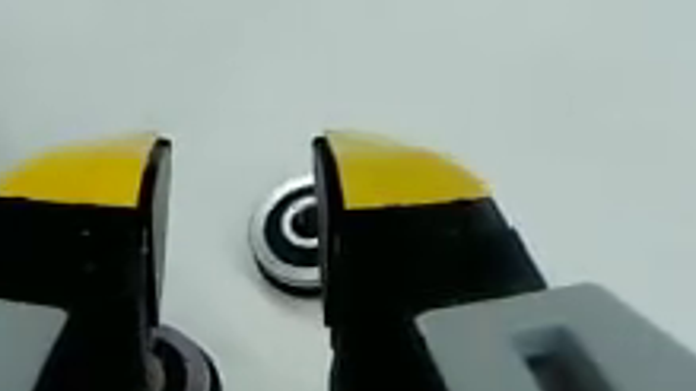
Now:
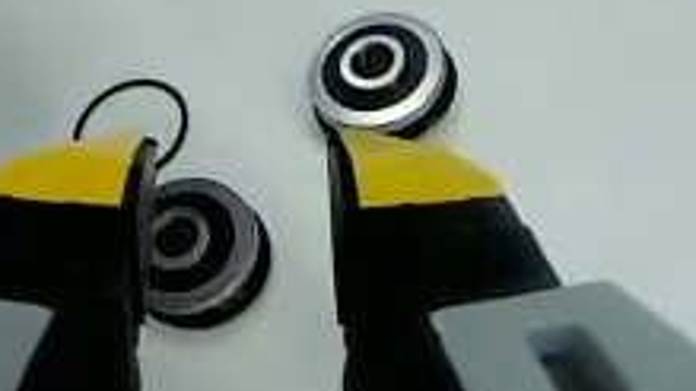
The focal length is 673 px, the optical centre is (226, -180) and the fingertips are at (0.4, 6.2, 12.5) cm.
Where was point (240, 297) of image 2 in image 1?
out of view
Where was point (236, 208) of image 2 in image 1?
[189, 351]
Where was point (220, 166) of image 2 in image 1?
[175, 306]
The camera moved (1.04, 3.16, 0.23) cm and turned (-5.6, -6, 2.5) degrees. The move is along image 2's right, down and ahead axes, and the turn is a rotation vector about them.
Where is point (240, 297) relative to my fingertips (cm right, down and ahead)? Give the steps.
In image 1: out of view, so can't triangulate
Estimated depth ≈ 14.4 cm
Right of the camera ≈ 0.4 cm
Down from the camera ≈ 12.5 cm
Offset = (right, down, depth) - fingertips = (0.4, 12.5, 14.4) - (0.4, 6.2, 12.5) = (0.0, 6.3, 1.9) cm
Would the fingertips close on that exact spot? no
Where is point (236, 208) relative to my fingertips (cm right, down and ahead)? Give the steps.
In image 1: (189, 351)
Lens distortion: too large to triangulate
Estimated depth ≈ 15.7 cm
Right of the camera ≈ 0.3 cm
Down from the camera ≈ 10.3 cm
Offset = (right, down, depth) - fingertips = (0.3, 10.3, 15.7) - (0.4, 6.2, 12.5) = (-0.1, 4.1, 3.2) cm
Would the fingertips close on that exact spot? no
